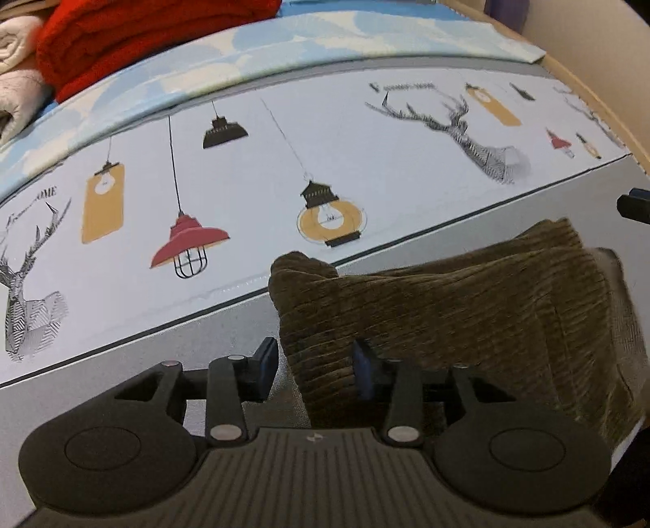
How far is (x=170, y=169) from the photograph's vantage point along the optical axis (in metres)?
0.31

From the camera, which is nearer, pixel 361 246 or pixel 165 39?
pixel 361 246

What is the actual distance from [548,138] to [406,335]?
514 millimetres

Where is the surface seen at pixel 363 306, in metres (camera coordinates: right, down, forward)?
(0.025, 0.019, 0.166)

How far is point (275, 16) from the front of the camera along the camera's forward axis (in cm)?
52.4

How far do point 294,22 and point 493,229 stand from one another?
24.34 inches

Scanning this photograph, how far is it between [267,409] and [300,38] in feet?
2.09

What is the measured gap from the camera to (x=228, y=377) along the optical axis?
88mm

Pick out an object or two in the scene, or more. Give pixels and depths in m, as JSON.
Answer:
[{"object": "folded brown corduroy pants", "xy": [467, 317], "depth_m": 0.164}, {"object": "bedsheet", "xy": [284, 171], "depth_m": 0.309}]

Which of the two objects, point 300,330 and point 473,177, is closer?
point 300,330

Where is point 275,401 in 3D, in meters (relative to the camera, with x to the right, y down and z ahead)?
(-0.031, 0.093, 0.204)

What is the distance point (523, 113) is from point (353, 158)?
40.5 cm

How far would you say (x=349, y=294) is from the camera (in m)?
0.17

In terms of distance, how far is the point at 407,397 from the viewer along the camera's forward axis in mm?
78

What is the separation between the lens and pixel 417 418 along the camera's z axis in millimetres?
67

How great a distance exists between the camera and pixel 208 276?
250 millimetres

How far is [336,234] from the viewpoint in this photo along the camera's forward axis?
0.898 feet

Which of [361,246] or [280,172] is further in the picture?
[280,172]
